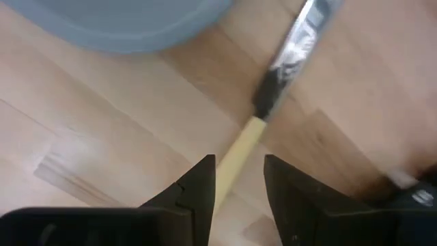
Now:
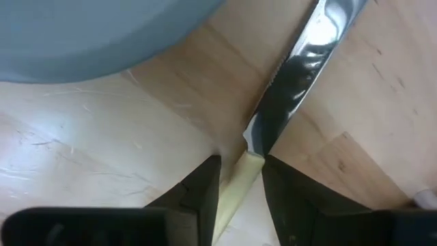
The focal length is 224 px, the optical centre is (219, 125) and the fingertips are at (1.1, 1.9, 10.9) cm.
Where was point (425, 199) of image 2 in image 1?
[398, 176]
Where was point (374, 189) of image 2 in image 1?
[351, 162]
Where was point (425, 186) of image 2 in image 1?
[394, 161]
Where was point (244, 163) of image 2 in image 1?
[249, 126]
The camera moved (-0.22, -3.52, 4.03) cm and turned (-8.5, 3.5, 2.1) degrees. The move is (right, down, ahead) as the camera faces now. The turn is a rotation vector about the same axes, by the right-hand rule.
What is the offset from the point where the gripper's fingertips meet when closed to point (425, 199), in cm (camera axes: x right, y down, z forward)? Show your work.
Same point in image 1: (398, 176)
Lens distortion: small
Corrected for the turn = (398, 176) rotated by (8.5, -3.5, -2.1) degrees = (374, 135)
Disparity in y = 135 - 199 = -64 px
Pixels from centre = 135 - 125 = 10 px
Depth = (focal length · move down - pixels from centre · move ahead) / disparity = (224 · (-3.52) - 10 · 4.03) / (-64) = (-788.48 - 40.3) / (-64) = -828.78 / (-64) = 12.9 cm
Right of the camera ≈ 12.0 cm
Down from the camera ≈ 4.4 cm
Offset = (right, down, depth) - fingertips = (12.0, 4.4, 12.9) - (1.1, 1.9, 10.9) = (10.9, 2.5, 2.0) cm
Between the fingers? no
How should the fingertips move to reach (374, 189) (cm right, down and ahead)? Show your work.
Same point in image 1: (351, 162)
Lens distortion: small
Corrected for the turn = (351, 162) rotated by (8.5, -3.5, -2.1) degrees = (332, 123)
Disparity in y = 123 - 189 = -66 px
Pixels from centre = 123 - 125 = -2 px
Depth = (focal length · move down - pixels from centre · move ahead) / disparity = (224 · (-3.52) - (-2) · 4.03) / (-66) = (-788.48 - (-8.06)) / (-66) = -780.42 / (-66) = 11.8 cm
Right of the camera = (x - centre x) · depth / focal length = (374 - 219) · 11.8 / 224 = 8.2 cm
Down from the camera = (y - centre y) · depth / focal length = (189 - 125) · 11.8 / 224 = 3.4 cm
Offset = (right, down, depth) - fingertips = (8.2, 3.4, 11.8) - (1.1, 1.9, 10.9) = (7.1, 1.5, 0.9) cm
Between the fingers? no
